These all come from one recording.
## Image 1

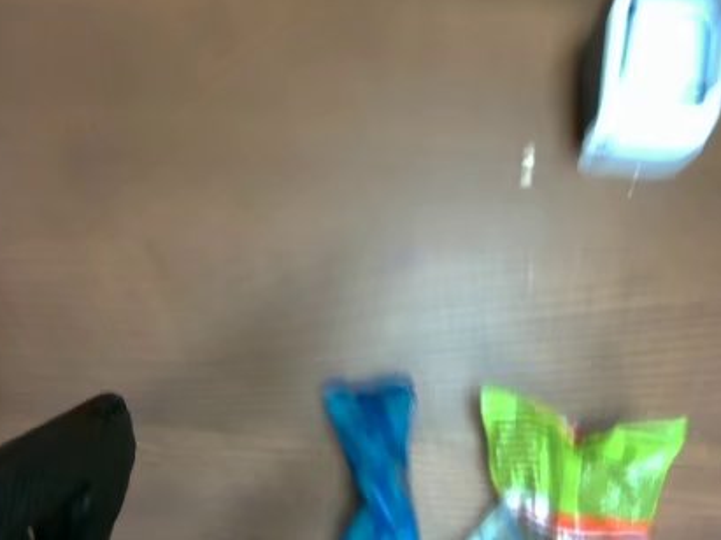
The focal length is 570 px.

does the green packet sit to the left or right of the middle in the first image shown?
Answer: Right.
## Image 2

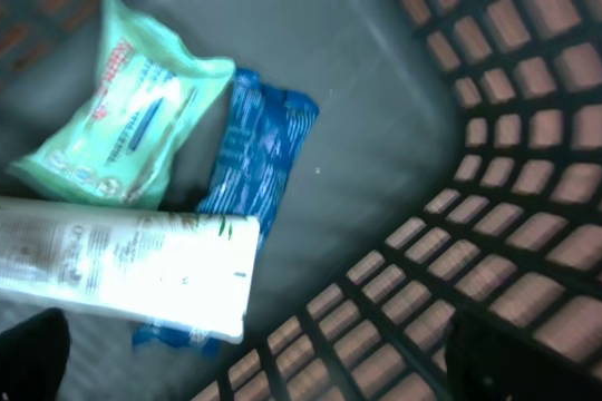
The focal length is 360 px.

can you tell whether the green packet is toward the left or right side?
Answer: Left.
